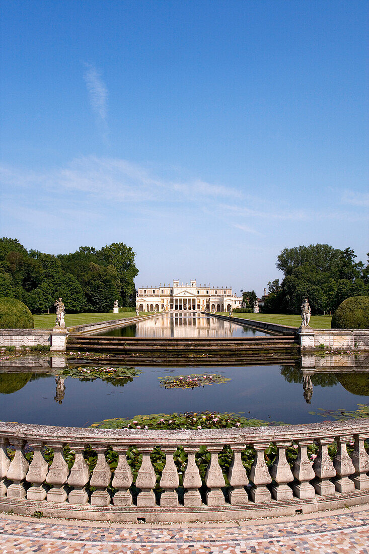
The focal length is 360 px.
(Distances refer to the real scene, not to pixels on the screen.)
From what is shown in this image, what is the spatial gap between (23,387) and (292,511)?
7.79 m

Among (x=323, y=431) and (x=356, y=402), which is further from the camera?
(x=356, y=402)

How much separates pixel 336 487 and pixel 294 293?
55769mm

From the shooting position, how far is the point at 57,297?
51.4 m

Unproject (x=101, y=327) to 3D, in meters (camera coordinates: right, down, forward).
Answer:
(-5.89, 3.59, 25.55)

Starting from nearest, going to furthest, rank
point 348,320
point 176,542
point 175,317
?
point 176,542
point 348,320
point 175,317

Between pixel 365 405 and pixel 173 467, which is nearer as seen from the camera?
pixel 173 467

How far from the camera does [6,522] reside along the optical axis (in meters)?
3.33

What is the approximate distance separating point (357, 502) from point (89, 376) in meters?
8.36

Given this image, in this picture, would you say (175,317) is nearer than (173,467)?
No

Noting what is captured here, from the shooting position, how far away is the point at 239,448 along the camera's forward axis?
136 inches

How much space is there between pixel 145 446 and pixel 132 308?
77536 mm

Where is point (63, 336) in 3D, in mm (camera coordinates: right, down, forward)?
(-4981, 2449, 14789)

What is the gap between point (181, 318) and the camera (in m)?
58.1

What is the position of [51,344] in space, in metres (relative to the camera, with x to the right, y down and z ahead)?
(-5.44, 2.75, 14.76)

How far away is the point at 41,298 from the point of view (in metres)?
50.5

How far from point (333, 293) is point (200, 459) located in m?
44.0

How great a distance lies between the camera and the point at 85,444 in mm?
3502

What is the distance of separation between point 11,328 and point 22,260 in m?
41.3

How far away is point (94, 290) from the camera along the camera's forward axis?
59.2 m

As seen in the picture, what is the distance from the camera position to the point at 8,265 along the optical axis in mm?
50812

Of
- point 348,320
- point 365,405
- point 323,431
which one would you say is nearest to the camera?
point 323,431

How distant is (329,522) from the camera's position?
3.32 meters
